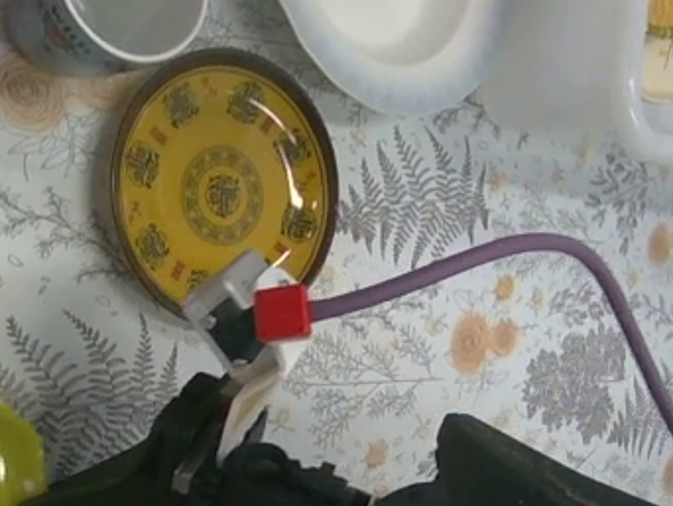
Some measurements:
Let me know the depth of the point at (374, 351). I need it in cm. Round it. 52 cm
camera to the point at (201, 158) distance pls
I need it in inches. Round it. 17 in
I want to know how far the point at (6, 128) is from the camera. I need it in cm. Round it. 35 cm
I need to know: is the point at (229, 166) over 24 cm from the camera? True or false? true
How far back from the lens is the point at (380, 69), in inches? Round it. 18 in
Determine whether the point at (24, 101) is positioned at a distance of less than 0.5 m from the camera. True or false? true
